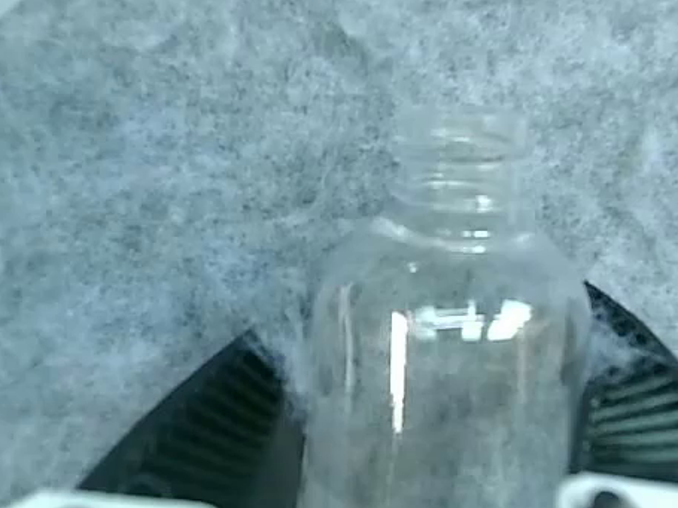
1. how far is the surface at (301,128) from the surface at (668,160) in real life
About 6.3 centimetres
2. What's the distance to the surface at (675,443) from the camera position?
About 8.5 centimetres
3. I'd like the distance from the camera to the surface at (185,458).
About 9.1 centimetres
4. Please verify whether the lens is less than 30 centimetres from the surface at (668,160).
Yep
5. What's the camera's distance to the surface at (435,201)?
About 10.6 centimetres
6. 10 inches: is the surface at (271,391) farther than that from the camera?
Nope
